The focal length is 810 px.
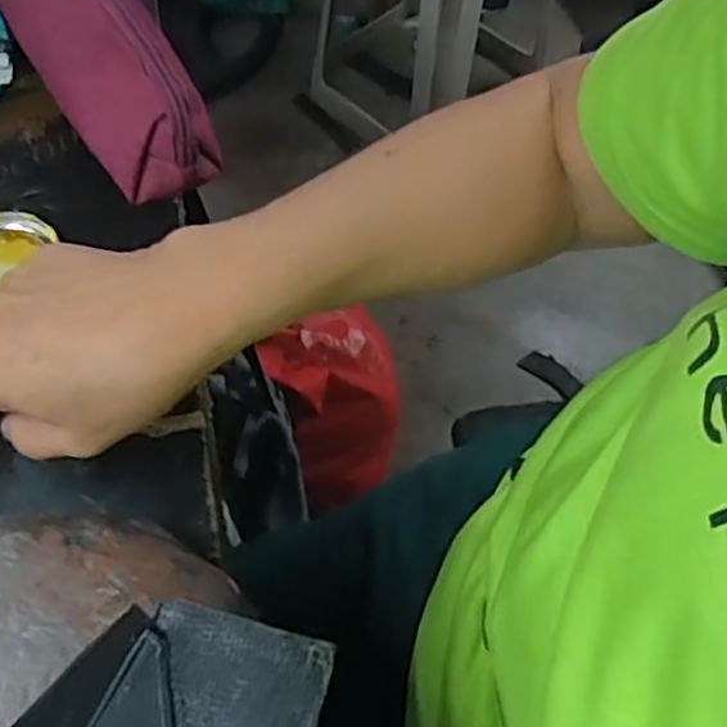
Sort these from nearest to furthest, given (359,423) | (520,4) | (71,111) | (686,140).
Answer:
(686,140) → (71,111) → (359,423) → (520,4)

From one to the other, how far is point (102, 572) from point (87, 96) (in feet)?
0.860

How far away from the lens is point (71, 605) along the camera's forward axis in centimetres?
32.5

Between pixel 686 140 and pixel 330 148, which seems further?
pixel 330 148

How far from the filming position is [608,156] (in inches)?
12.25

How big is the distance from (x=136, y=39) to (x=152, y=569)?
0.269 m

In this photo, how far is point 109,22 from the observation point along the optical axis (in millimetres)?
417

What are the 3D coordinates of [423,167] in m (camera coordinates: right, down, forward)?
(0.026, -0.085, 0.344)

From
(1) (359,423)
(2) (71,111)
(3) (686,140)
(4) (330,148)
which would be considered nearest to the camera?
(3) (686,140)

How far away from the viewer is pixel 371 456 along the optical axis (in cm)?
107.5

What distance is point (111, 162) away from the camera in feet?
1.433

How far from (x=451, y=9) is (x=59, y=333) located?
3.330ft

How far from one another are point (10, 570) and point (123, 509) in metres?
0.055

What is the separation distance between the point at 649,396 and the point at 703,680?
8.3 cm

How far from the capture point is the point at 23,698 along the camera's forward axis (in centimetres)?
30.9

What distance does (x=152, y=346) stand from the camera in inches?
11.59

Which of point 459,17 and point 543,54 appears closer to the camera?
point 459,17

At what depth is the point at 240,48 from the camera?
150.2 cm

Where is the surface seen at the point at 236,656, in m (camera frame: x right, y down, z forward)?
(-0.040, 0.090, 0.259)

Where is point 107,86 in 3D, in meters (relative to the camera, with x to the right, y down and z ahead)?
(-0.142, -0.153, 0.428)

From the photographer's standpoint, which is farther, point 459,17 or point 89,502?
point 459,17

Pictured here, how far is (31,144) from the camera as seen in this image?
0.457m

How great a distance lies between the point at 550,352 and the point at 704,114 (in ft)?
3.251
